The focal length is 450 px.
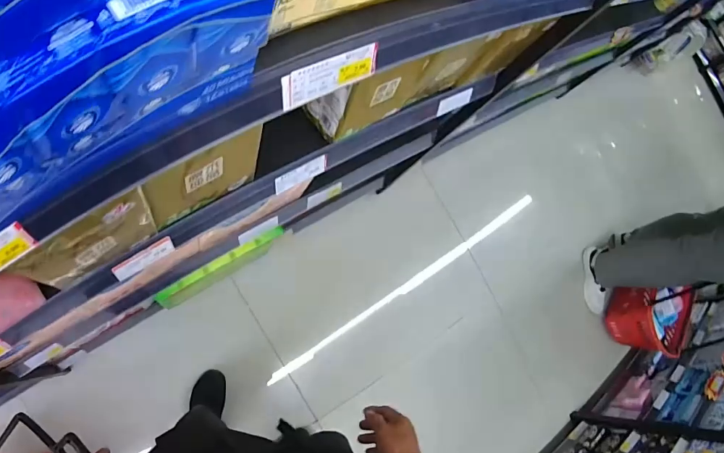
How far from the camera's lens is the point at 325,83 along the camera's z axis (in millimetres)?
388

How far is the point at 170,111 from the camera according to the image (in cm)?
28.6

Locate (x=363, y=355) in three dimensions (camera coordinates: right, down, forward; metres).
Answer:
(0.011, 0.437, 1.496)

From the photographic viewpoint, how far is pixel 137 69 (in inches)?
8.08

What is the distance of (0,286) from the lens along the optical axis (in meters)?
0.354

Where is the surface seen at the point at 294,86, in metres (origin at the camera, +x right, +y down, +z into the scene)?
(-0.053, -0.119, 0.363)

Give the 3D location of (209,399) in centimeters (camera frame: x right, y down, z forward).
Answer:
(-44.6, 51.2, 120.1)

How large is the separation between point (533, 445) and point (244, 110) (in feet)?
5.661

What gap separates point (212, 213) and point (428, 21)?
1.277 ft

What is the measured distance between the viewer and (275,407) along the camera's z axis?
4.211 ft

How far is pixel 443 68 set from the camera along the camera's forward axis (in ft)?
2.222

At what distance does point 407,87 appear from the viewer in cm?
66.9

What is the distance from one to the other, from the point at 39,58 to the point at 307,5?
9.13 inches

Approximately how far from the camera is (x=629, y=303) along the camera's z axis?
64.97 inches

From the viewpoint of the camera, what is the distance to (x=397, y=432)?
1.862 ft
